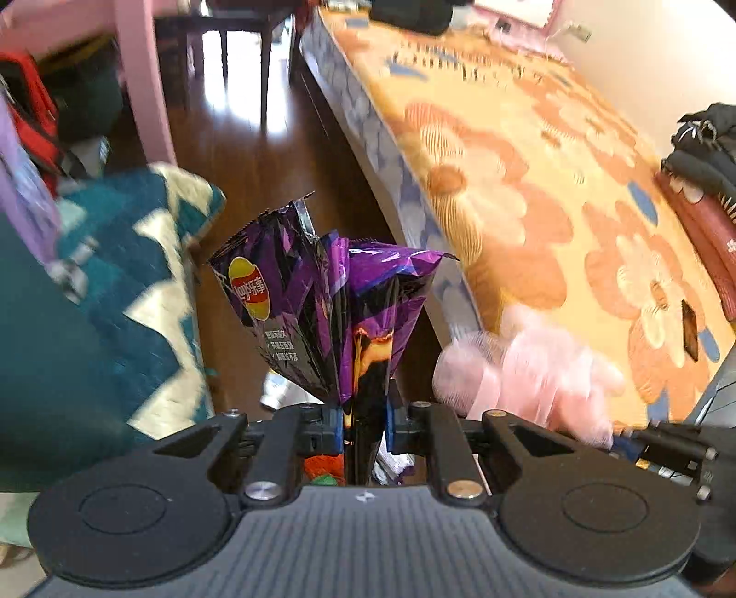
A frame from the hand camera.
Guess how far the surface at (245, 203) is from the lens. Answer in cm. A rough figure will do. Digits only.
98
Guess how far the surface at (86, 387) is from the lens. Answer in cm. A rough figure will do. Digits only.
24
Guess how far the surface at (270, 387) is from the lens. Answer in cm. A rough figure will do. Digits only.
72
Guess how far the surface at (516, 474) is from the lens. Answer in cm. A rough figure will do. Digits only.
6
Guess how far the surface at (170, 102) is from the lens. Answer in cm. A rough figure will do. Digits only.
117
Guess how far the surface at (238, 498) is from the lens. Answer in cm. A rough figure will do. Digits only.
6
